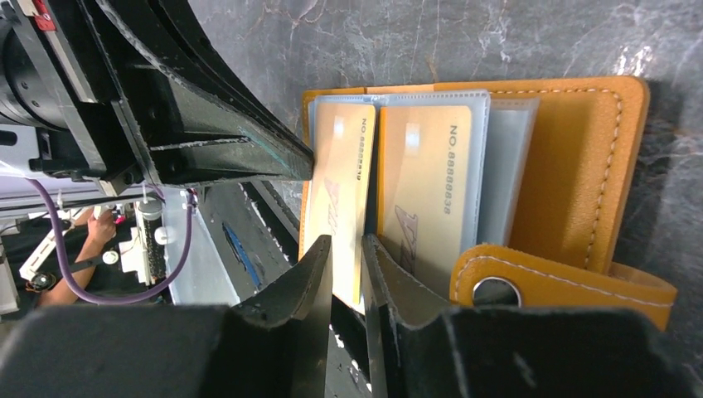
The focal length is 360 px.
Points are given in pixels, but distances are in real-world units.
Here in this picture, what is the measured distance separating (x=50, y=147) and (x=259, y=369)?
42.2 cm

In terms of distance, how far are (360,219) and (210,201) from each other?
301 mm

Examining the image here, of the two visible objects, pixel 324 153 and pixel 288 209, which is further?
pixel 288 209

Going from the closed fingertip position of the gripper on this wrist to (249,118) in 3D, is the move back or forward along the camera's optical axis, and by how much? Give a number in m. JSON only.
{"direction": "forward", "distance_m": 0.019}

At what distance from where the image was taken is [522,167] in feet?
0.29

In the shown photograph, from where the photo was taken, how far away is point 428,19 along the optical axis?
0.12 m

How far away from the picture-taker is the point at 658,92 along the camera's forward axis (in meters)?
0.07

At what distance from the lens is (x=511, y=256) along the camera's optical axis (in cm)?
8.1

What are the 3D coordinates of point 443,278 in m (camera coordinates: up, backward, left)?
(-0.024, -0.110, -0.029)

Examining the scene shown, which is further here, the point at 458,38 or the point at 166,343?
the point at 458,38

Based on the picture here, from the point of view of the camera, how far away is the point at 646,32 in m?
0.08

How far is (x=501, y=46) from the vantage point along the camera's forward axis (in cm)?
10.3

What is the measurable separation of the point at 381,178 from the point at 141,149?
0.12m

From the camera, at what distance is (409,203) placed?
0.12 metres

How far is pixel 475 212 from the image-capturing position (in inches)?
3.72

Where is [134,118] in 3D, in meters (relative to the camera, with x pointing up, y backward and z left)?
(0.038, -0.163, 0.099)

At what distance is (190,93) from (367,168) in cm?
9.3

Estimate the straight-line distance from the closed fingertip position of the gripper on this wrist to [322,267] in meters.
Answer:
0.04

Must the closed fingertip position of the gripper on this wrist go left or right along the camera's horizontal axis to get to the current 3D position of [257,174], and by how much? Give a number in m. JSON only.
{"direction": "left", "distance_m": 0.046}

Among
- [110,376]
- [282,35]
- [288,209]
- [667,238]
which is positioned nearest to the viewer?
[110,376]

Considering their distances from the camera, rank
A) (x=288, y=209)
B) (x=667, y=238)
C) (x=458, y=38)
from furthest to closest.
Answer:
(x=288, y=209) → (x=458, y=38) → (x=667, y=238)

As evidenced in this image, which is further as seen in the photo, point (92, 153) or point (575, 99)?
point (92, 153)

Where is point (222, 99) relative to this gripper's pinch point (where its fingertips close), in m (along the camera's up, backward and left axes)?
(0.063, -0.014, 0.057)

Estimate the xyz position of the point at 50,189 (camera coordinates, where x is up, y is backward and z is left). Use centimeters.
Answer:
(2.0, -64.1, 54.0)

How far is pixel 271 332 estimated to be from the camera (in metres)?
0.04

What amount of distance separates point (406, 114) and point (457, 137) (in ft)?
0.09

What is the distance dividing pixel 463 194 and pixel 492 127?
1.9 centimetres
